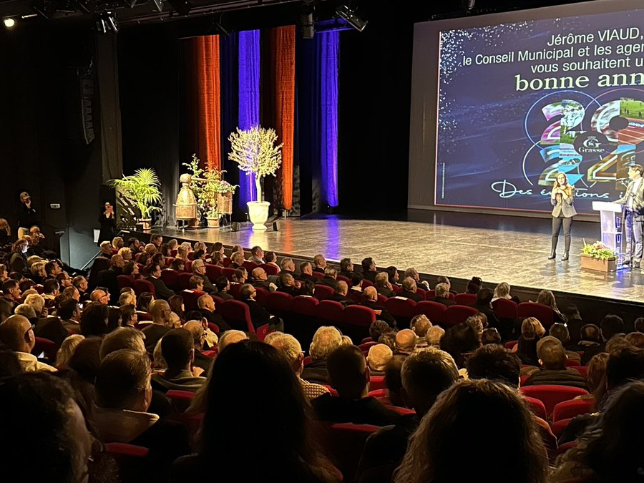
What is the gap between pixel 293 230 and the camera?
13.2 m

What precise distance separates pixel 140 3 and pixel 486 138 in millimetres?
7271

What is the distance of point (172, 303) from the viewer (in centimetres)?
538

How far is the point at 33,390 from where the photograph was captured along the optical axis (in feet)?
3.29

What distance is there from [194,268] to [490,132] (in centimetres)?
865

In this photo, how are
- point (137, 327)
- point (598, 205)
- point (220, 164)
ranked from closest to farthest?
1. point (137, 327)
2. point (598, 205)
3. point (220, 164)

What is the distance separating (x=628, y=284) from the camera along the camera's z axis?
8.21 meters

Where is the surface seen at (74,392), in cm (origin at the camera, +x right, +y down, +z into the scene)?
(-38, 23, 112)

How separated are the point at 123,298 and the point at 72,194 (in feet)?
26.8

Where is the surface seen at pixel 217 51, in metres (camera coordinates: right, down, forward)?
(-2.11, -3.83, 14.87)

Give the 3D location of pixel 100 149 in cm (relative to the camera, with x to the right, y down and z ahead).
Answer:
(-390, -162, 1291)

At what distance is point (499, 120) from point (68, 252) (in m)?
8.40

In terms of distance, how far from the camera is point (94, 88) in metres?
12.6

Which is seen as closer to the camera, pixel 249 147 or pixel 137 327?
pixel 137 327

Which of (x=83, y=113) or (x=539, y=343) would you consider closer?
(x=539, y=343)

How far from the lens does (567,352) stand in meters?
4.81

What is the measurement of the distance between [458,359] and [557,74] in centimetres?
1073

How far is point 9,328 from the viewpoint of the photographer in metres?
3.41

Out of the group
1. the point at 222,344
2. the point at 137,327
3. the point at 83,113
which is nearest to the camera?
the point at 222,344

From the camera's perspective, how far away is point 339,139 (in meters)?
16.5

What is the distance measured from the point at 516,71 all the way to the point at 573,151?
1867 millimetres

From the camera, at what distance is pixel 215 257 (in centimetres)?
873

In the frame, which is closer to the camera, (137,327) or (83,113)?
(137,327)
